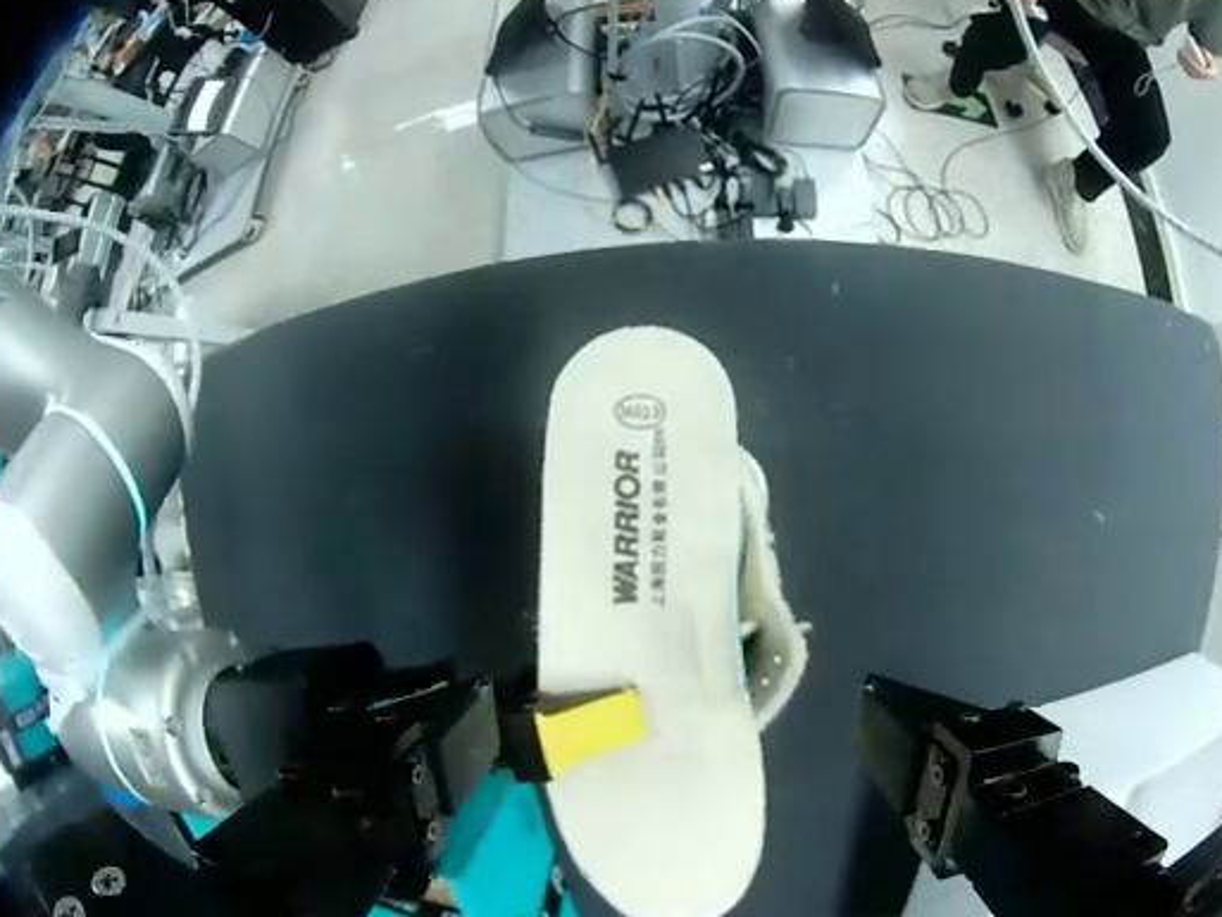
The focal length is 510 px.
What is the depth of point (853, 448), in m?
0.327
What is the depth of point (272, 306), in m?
1.044
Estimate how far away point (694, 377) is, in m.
0.167
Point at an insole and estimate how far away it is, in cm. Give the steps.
Pixel: (663, 818)
Opposite edges: (538, 636), (738, 622)
Apparent size = √((738 − 538)² + (636 − 622)²) = 200 px
True size ≈ 6.8 cm
Distance from the camera = focal length × true size ÷ apparent size = 510 × 6.8 ÷ 200 = 17.3 cm
